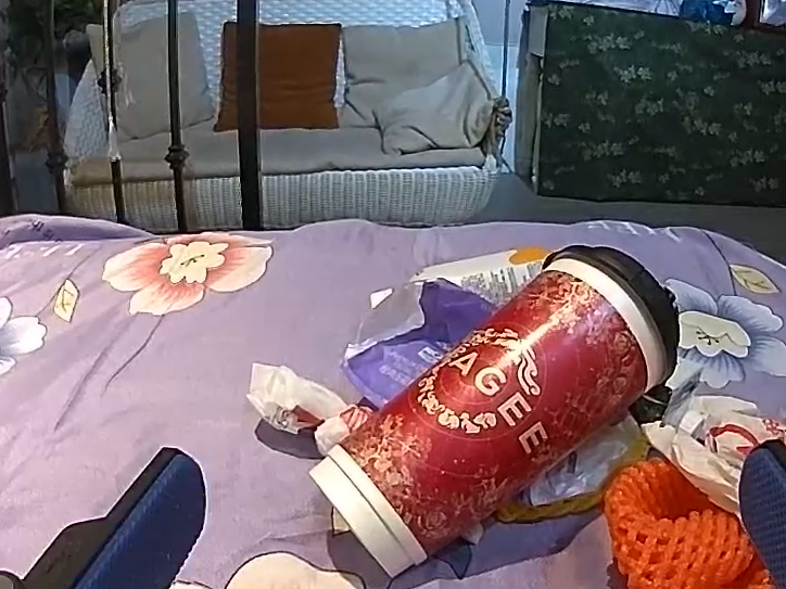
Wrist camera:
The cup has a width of 0.07 m.
